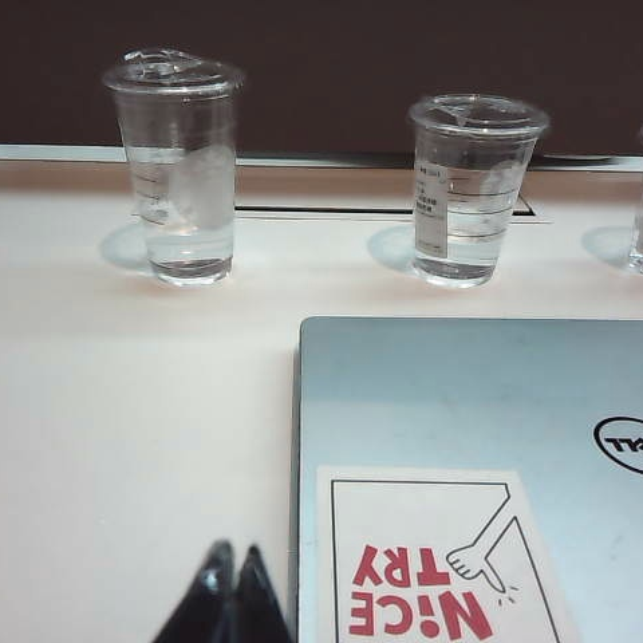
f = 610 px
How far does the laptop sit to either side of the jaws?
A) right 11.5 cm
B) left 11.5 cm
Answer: A
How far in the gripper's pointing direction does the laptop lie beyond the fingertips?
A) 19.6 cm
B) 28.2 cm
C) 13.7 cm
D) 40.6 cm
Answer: A
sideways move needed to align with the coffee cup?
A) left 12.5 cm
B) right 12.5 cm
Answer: B
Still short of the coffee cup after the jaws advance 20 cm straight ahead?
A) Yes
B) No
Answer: A
